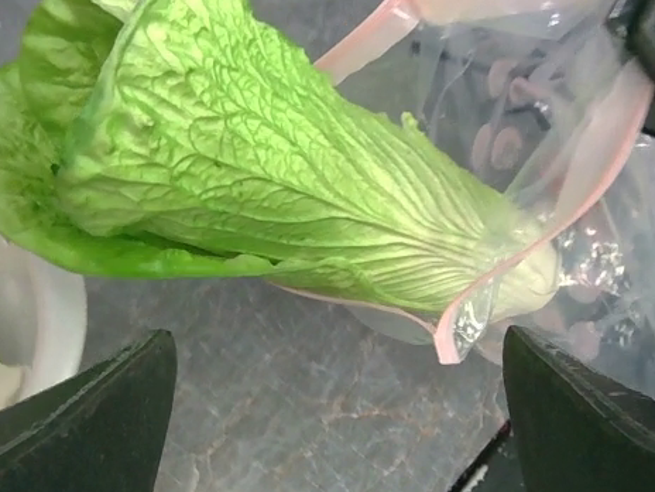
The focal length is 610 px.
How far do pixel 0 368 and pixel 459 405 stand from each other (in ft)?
1.09

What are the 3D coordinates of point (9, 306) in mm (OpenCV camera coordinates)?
(-145, 28, 280)

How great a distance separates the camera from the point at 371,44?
202 millimetres

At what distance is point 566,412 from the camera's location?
0.10 metres

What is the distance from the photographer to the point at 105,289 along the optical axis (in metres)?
0.41

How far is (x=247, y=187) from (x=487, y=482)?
1.262 ft

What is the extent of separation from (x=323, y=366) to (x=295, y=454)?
0.221 feet

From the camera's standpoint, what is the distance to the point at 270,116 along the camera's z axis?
0.16 metres

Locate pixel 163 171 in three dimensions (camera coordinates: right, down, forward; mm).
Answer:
(-39, -18, 148)

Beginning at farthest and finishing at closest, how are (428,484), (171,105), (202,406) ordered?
(428,484)
(202,406)
(171,105)

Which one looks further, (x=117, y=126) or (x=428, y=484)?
(x=428, y=484)

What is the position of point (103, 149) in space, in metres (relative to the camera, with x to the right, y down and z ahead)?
(-0.051, -0.022, 0.142)

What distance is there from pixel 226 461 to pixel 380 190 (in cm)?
27.1

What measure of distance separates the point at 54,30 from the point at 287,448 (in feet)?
1.03

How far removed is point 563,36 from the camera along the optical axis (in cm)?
17.3

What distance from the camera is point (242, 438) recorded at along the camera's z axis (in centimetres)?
39.7

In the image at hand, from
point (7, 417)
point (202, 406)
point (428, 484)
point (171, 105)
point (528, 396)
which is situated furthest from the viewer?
point (428, 484)

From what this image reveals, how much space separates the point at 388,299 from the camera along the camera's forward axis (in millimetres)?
195

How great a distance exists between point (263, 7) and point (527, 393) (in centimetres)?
55.4

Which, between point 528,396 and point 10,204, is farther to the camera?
point 10,204

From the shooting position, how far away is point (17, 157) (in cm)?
16.7

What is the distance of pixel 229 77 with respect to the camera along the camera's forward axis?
156 millimetres

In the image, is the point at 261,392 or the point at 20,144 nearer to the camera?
the point at 20,144
